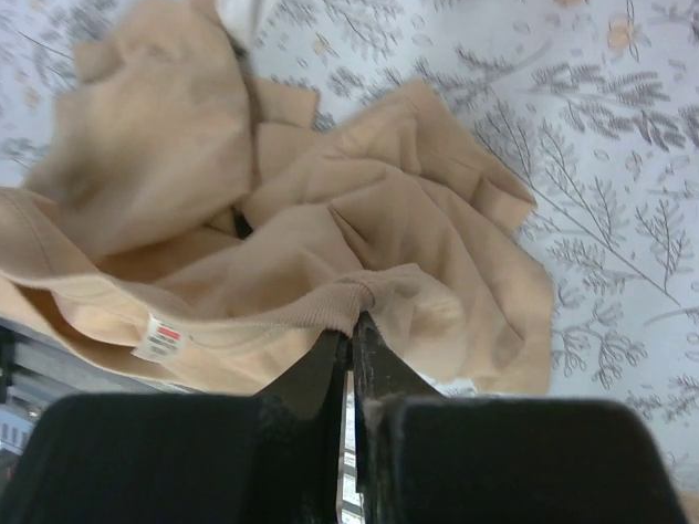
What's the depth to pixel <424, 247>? 219 mm
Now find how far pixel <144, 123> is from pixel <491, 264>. 212 mm
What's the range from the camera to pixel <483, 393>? 276 mm
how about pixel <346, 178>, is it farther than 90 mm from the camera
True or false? true
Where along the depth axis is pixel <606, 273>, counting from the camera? 250 mm
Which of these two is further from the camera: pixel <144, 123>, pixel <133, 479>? pixel <144, 123>
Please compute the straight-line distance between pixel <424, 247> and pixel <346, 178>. 55 mm
